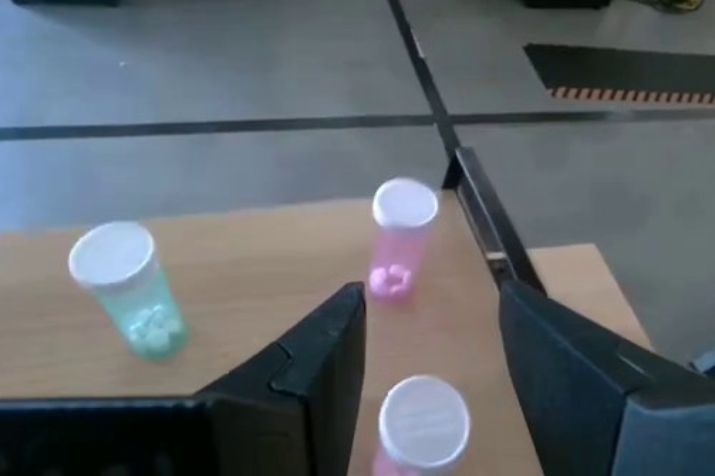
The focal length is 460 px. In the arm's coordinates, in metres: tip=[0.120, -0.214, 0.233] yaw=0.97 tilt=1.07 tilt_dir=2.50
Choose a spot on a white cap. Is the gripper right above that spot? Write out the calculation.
White cap: pixel (424, 417)
Going straight down, the gripper lands at: (418, 372)
Offset right in the picture: about 0.002 m
Offset up in the picture: about -0.013 m
Picture right, in the arm's axes = (cos(yaw), sin(yaw)) = (cos(0.97), sin(0.97)) = (0.565, 0.825)
Picture up, in the arm's axes = (-sin(yaw), cos(yaw)) = (-0.825, 0.565)
Move = offset right * picture right + offset up * picture up = 0.002 * (0.565, 0.825) + (-0.013) * (-0.825, 0.565) = (0.012, -0.006) m
Target = tip + move = (0.120, -0.214) + (0.012, -0.006) = (0.132, -0.220) m
Distance to move = sqrt(0.012^2 + (-0.006)^2) = 0.013 m
Lined up (within 0.02 m)? 0.013 < 0.02, so yes
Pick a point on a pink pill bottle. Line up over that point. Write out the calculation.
Pink pill bottle: pixel (405, 201)
Going straight down, the gripper lands at: (418, 372)
Offset right in the picture: about -0.004 m
Offset up in the picture: about 0.073 m
Picture right, in the arm's axes = (cos(yaw), sin(yaw)) = (cos(0.97), sin(0.97)) = (0.565, 0.825)
Picture up, in the arm's axes = (-sin(yaw), cos(yaw)) = (-0.825, 0.565)
Move = offset right * picture right + offset up * picture up = -0.004 * (0.565, 0.825) + 0.073 * (-0.825, 0.565) = (-0.062, 0.038) m
Target = tip + move = (0.120, -0.214) + (-0.062, 0.038) = (0.058, -0.176) m
Distance to move = sqrt((-0.062)^2 + 0.038^2) = 0.073 m
Lined up to begin with (within 0.02 m)? 0.073 >= 0.02, so no
